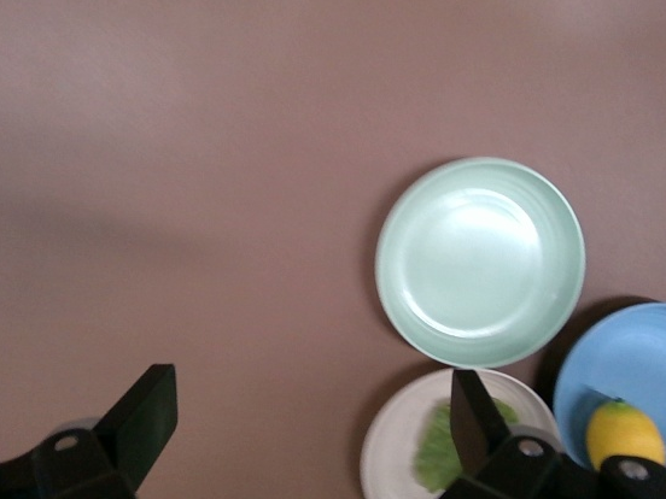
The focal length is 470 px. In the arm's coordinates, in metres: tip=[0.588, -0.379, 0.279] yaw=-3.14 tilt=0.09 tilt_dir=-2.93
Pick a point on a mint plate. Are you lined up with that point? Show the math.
Mint plate: pixel (479, 262)
Going straight down, the gripper lands at: (308, 260)
Error right in the image ≈ 0.164 m
Error up in the image ≈ -0.007 m
Image right, in the arm's axes = (cos(yaw), sin(yaw)) = (cos(-3.14), sin(-3.14)) = (-1.000, -0.002)
Image up, in the arm's axes = (-sin(yaw), cos(yaw)) = (0.002, -1.000)
Move = error right * image right + error up * image up = 0.164 * (-1.000, -0.002) + (-0.007) * (0.002, -1.000) = (-0.164, 0.007) m
New position = tip + move = (0.588, -0.379) + (-0.164, 0.007) = (0.424, -0.372) m
Distance to move = sqrt((-0.164)^2 + 0.007^2) = 0.164 m
Lined up (within 0.02 m)? 0.164 >= 0.02, so no
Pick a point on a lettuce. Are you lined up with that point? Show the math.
Lettuce: pixel (437, 459)
Going straight down, the gripper lands at: (308, 260)
Error right in the image ≈ 0.122 m
Error up in the image ≈ -0.205 m
Image right, in the arm's axes = (cos(yaw), sin(yaw)) = (cos(-3.14), sin(-3.14)) = (-1.000, -0.002)
Image up, in the arm's axes = (-sin(yaw), cos(yaw)) = (0.002, -1.000)
Move = error right * image right + error up * image up = 0.122 * (-1.000, -0.002) + (-0.205) * (0.002, -1.000) = (-0.122, 0.205) m
New position = tip + move = (0.588, -0.379) + (-0.122, 0.205) = (0.466, -0.174) m
Distance to move = sqrt((-0.122)^2 + 0.205^2) = 0.239 m
Lined up (within 0.02 m)? 0.239 >= 0.02, so no
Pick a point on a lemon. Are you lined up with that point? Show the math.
Lemon: pixel (624, 434)
Going straight down, the gripper lands at: (308, 260)
Error right in the image ≈ 0.286 m
Error up in the image ≈ -0.164 m
Image right, in the arm's axes = (cos(yaw), sin(yaw)) = (cos(-3.14), sin(-3.14)) = (-1.000, -0.002)
Image up, in the arm's axes = (-sin(yaw), cos(yaw)) = (0.002, -1.000)
Move = error right * image right + error up * image up = 0.286 * (-1.000, -0.002) + (-0.164) * (0.002, -1.000) = (-0.286, 0.163) m
New position = tip + move = (0.588, -0.379) + (-0.286, 0.163) = (0.302, -0.216) m
Distance to move = sqrt((-0.286)^2 + 0.163^2) = 0.329 m
Lined up (within 0.02 m)? 0.329 >= 0.02, so no
